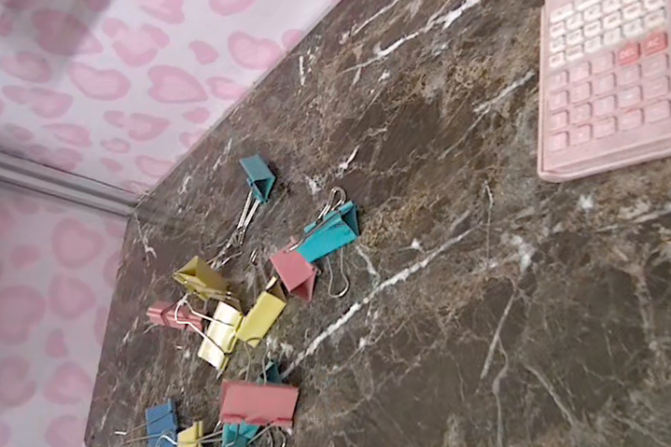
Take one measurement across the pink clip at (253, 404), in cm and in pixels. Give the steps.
Actual size ≈ 5.1 cm
Endpoints: (221, 400), (294, 409)
Size in pixels = sqrt((294 - 221)^2 + (409 - 400)^2) = 74 px
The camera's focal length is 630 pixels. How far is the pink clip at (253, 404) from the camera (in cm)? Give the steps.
Depth = focal length * actual size / size in pixels = 630 * 5.1 / 74 = 43.4 cm
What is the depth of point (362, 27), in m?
0.546
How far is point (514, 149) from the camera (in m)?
0.356
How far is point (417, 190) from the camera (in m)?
0.414
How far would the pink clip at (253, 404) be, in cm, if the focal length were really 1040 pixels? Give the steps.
Depth = focal length * actual size / size in pixels = 1040 * 5.1 / 74 = 71.7 cm
